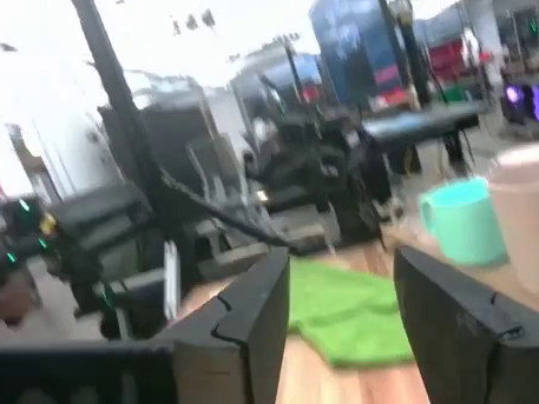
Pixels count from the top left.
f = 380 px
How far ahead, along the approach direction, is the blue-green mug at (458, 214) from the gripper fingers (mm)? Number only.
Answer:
315
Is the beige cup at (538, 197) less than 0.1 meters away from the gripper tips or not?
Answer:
no
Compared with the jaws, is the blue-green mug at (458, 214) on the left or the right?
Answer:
right
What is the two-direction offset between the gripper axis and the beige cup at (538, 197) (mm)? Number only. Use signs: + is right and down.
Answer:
(193, 64)
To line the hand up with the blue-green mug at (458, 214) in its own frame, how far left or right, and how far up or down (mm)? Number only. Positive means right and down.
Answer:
(168, 125)
